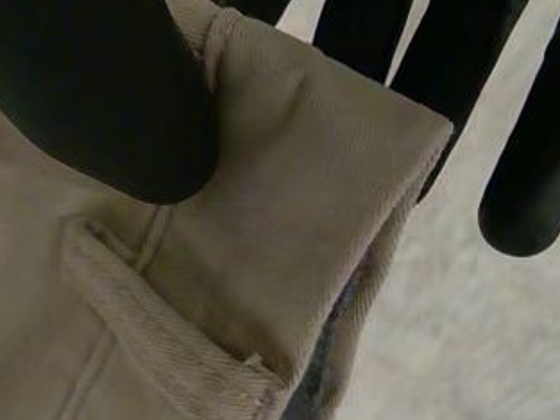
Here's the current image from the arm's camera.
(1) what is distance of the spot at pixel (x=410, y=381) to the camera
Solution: 67.9 cm
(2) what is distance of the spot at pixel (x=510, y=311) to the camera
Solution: 64.1 cm
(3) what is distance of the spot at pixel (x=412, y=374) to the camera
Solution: 67.9 cm
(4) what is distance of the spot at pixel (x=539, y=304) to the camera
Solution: 63.0 cm
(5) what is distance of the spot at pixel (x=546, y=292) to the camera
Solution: 62.8 cm
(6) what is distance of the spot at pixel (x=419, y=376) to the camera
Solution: 67.6 cm
